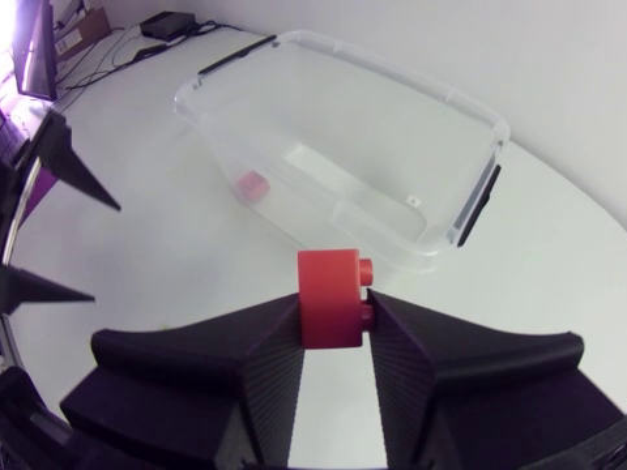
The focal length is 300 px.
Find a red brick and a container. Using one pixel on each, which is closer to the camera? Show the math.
Red brick: at (332, 299), depth: about 9.5 cm
Container: at (342, 144), depth: about 39.6 cm
Compare the depths: 9.5 < 39.6
Answer: red brick
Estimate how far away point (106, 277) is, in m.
0.310
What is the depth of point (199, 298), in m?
0.312
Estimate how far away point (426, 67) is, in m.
0.515
